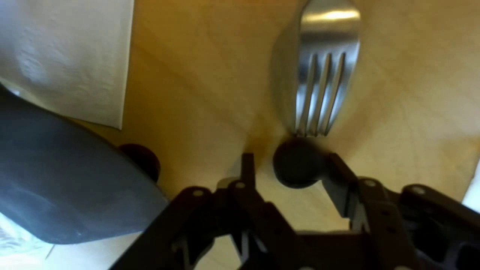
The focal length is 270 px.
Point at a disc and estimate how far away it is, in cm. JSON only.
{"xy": [296, 166], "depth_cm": 15.9}
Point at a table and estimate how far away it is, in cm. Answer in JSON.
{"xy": [202, 94], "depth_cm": 14.8}
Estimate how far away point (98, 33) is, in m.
0.133
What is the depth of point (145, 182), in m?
0.151
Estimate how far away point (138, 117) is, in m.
0.154
